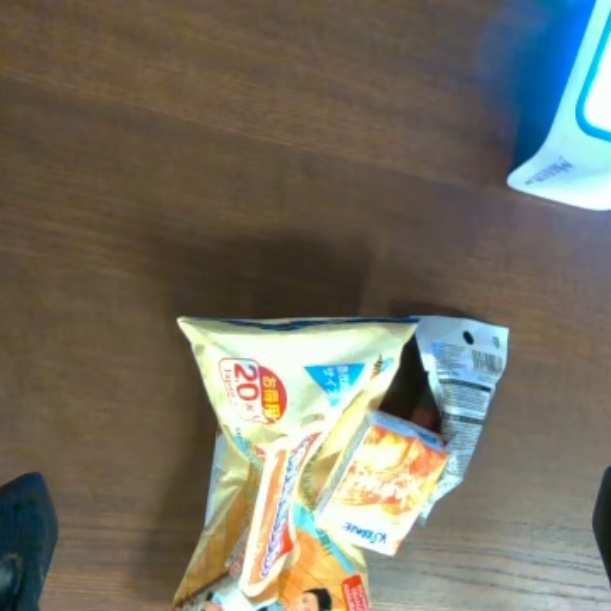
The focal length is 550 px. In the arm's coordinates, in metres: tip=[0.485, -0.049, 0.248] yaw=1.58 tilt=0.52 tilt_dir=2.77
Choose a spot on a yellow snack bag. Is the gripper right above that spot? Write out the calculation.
Yellow snack bag: at (296, 374)
Spot straight below the gripper: (250, 383)
Error right in the image ≈ 0.024 m
Error up in the image ≈ 0.004 m
Image right, in the arm's axes = (cos(yaw), sin(yaw)) = (cos(1.58), sin(1.58)) = (-0.009, 1.000)
Image up, in the arm's axes = (-sin(yaw), cos(yaw)) = (-1.000, -0.009)
Move = error right * image right + error up * image up = 0.024 * (-0.009, 1.000) + 0.004 * (-1.000, -0.009) = (-0.004, 0.024) m
New position = tip + move = (0.485, -0.049) + (-0.004, 0.024) = (0.481, -0.025) m
Distance to move = sqrt((-0.004)^2 + 0.024^2) = 0.024 m
Lined up (within 0.02 m)? 0.024 >= 0.02, so no
